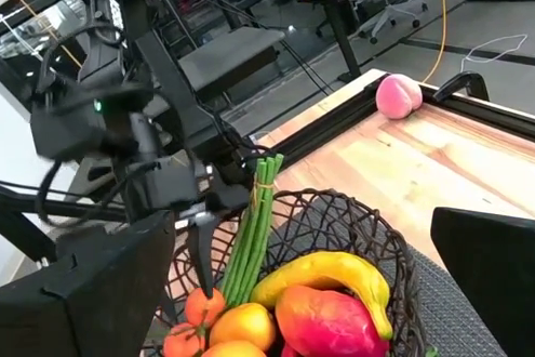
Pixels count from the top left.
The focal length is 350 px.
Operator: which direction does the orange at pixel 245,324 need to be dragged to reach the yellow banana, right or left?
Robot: Right
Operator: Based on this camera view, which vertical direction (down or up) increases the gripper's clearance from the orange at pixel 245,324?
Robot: Up
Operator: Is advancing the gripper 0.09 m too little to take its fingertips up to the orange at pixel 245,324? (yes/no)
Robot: Yes
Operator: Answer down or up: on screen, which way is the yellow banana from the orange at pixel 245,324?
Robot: Up
